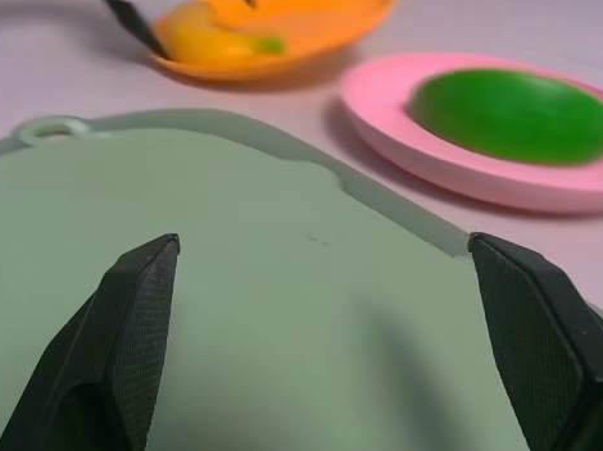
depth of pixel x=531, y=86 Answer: 28.1 centimeters
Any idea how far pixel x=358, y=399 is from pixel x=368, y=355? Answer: 1.8 centimeters
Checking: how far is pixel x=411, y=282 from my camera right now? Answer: 19.8 centimeters
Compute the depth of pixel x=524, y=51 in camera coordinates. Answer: 48.7 centimeters
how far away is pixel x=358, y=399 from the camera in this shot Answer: 15.3 centimeters
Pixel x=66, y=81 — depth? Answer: 33.0 centimeters
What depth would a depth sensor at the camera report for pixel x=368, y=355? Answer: 16.7 centimeters
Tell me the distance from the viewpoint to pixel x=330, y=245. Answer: 21.1 centimeters
